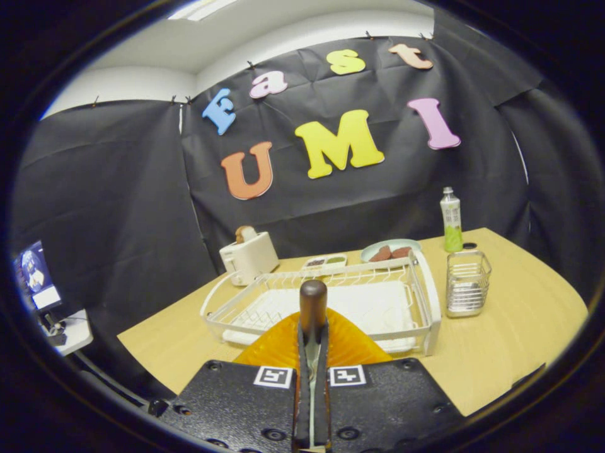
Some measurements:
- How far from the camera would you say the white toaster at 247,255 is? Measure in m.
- Estimated at 0.655 meters.
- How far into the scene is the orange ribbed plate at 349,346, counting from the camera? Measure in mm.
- It's 84 millimeters away.
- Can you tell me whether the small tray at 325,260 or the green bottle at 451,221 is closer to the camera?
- That would be the green bottle.
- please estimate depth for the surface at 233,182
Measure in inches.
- That's 40.8 inches.
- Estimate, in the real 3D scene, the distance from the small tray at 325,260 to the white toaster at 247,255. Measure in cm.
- Approximately 28.0 centimeters.
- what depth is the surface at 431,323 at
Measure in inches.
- Somewhere near 6.3 inches.
